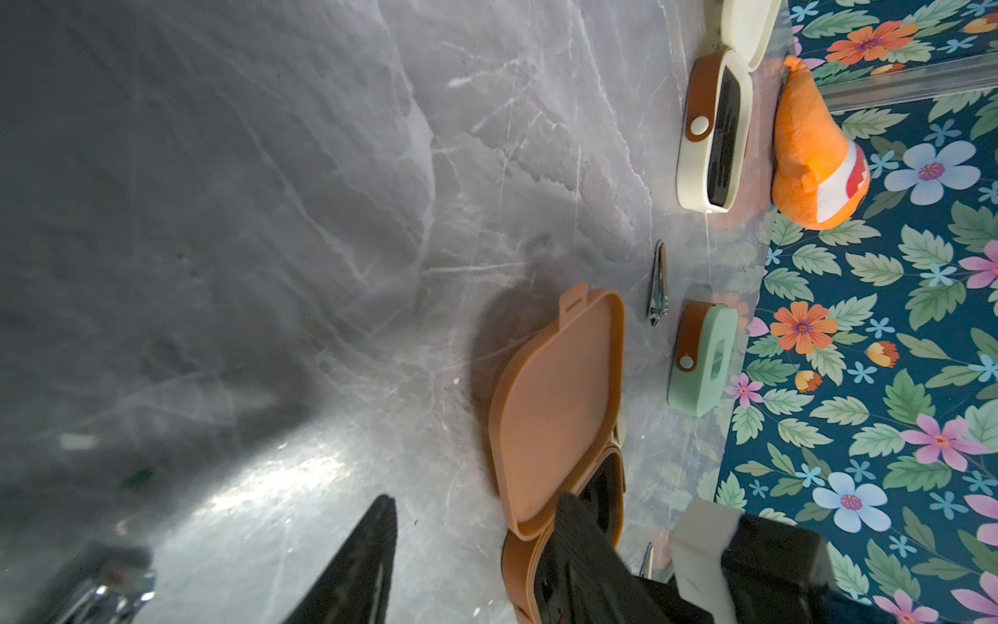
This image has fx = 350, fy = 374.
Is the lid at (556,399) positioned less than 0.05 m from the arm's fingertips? No.
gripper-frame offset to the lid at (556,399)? Right by 0.038 m; down by 0.030 m; forward by 0.080 m.
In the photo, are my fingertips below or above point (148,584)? Above.
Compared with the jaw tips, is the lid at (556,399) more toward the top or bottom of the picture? Top.
